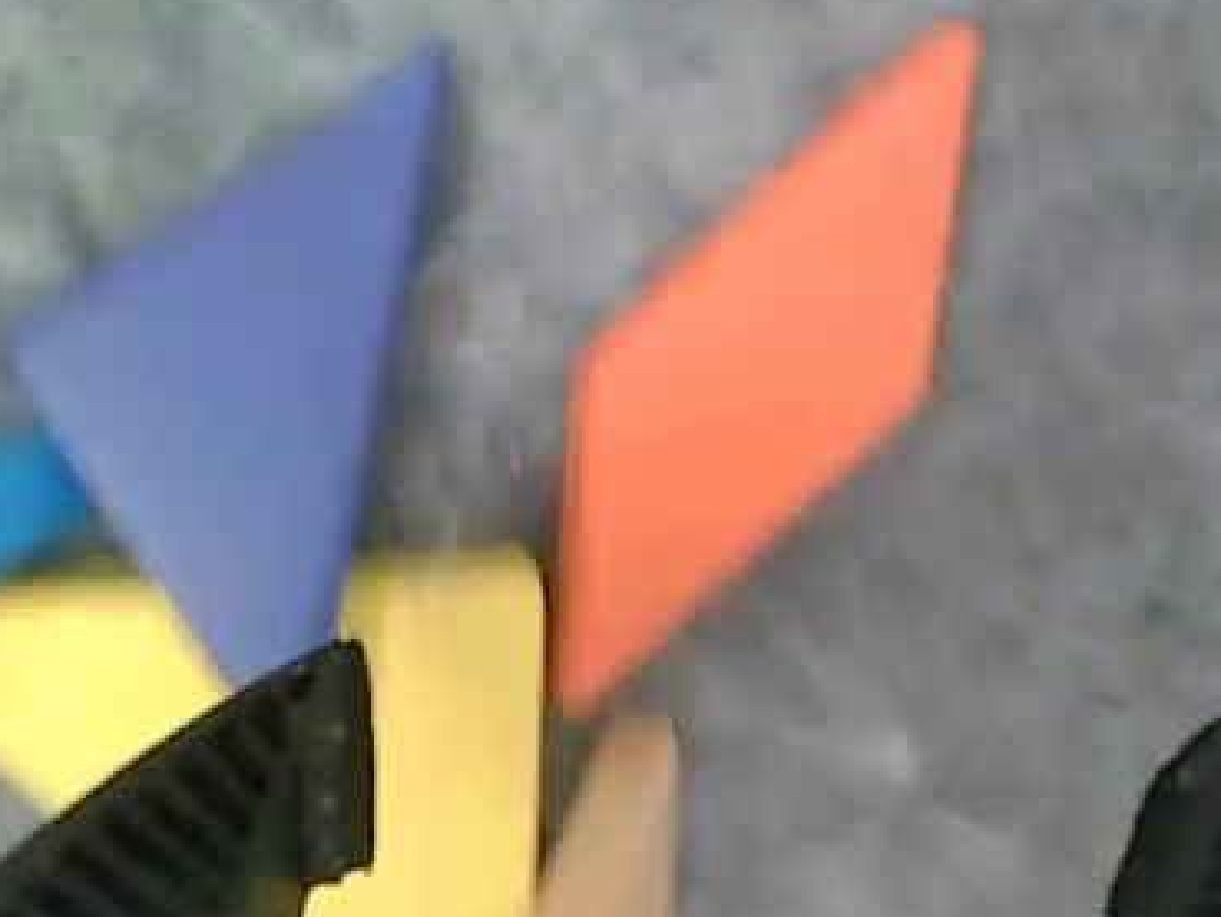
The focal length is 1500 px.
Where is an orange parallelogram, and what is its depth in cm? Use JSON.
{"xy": [762, 372], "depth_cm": 15.1}
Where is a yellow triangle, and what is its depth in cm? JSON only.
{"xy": [408, 819], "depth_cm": 15.7}
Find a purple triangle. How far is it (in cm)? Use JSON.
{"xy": [239, 372], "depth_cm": 13.9}
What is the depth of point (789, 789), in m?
0.18
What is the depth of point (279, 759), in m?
0.11
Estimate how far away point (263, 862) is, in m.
0.10
